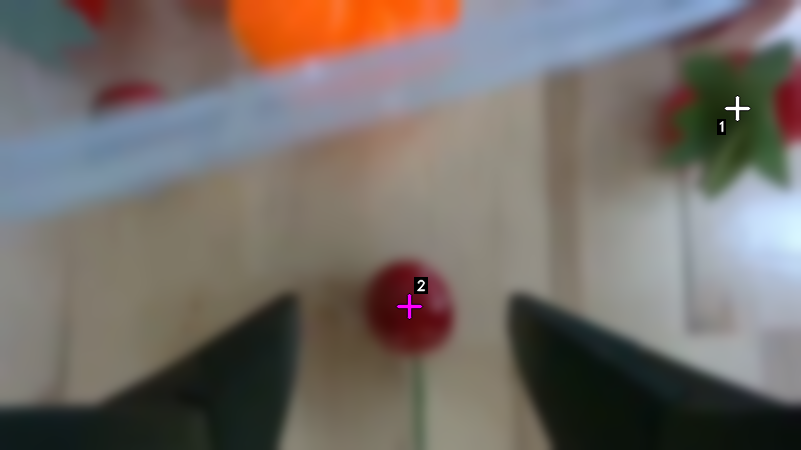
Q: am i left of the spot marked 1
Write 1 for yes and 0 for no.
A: 1
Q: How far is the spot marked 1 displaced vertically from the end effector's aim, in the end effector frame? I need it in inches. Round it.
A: 2 up
